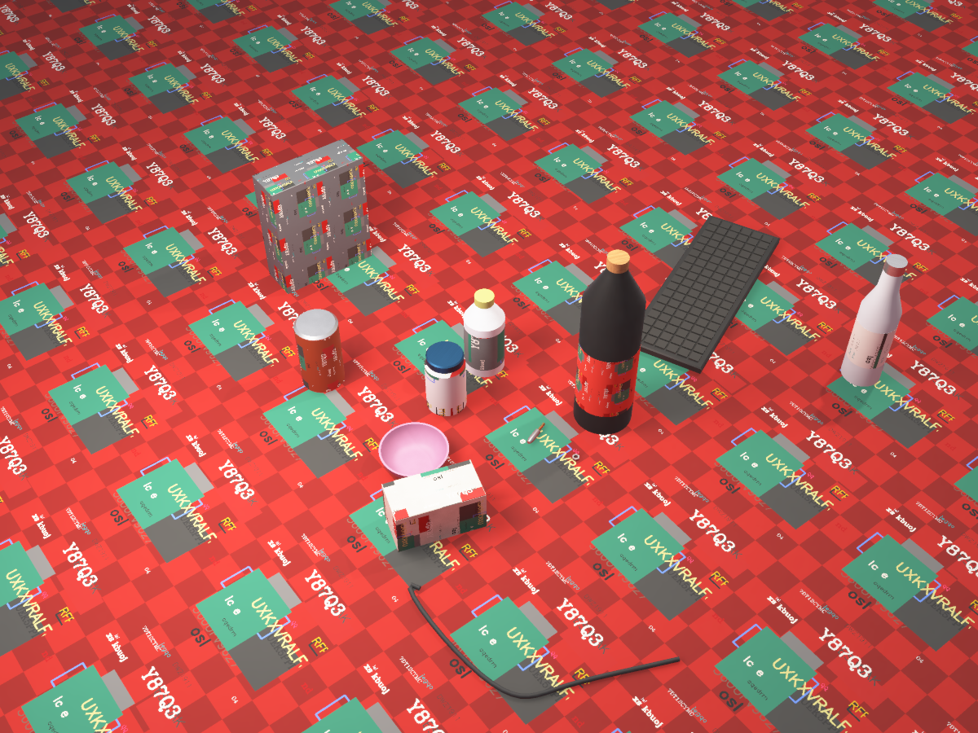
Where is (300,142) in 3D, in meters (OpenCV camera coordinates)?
(-0.360, -0.428, 2.285)

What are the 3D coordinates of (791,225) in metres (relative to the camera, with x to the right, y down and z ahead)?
(0.534, -0.250, 2.115)

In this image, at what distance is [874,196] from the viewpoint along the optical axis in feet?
7.121

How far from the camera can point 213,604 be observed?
157.8 centimetres

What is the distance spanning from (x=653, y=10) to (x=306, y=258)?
3.626 feet

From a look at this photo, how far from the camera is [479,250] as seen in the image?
2068mm

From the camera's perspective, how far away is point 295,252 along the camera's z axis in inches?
76.53

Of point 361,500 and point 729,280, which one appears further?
point 729,280

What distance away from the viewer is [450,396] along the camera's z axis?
5.797ft

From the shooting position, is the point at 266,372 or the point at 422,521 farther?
the point at 266,372

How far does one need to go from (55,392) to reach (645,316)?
0.931 metres

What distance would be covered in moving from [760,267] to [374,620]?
90.7 centimetres

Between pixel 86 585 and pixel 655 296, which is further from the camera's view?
pixel 655 296

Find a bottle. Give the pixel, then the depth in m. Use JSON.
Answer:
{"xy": [484, 335], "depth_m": 1.795}

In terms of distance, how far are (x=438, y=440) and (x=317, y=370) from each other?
8.47 inches

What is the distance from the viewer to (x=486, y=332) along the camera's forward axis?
1791mm

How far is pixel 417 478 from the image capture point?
1.632 metres

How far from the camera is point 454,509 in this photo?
1.610m
